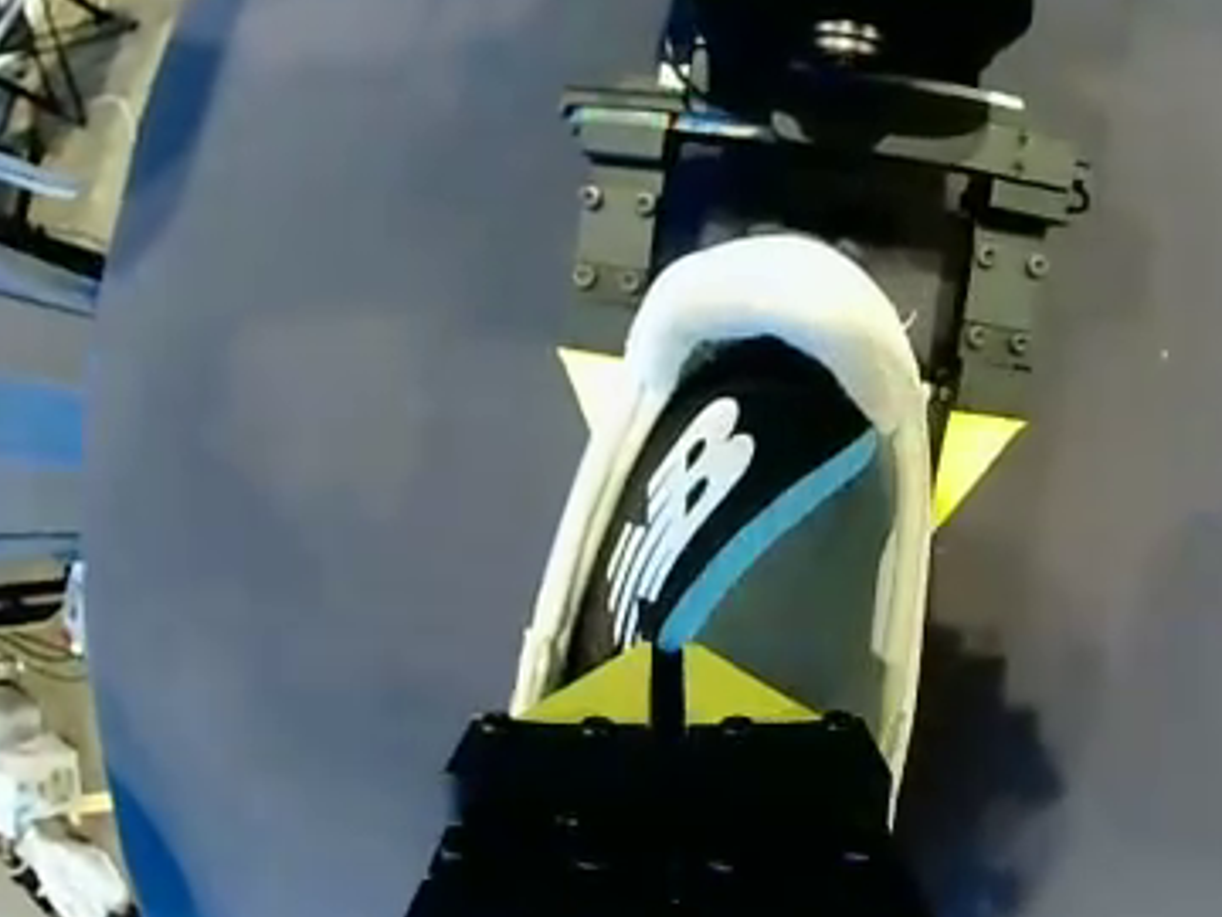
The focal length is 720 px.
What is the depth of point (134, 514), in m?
0.276
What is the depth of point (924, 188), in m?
0.220
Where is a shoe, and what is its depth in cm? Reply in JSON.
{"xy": [748, 514], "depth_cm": 11.2}
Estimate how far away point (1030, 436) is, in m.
0.205
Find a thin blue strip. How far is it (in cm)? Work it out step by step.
Pixel: (846, 463)
Edge pixels: (660, 638), (871, 432)
Span in pixels = sqrt((871 - 660)^2 + (638 - 432)^2) = 295 px
Physical span: about 4.8 cm
Depth = focal length * physical span / span in pixels = 720 * 4.8 / 295 = 11.7 cm
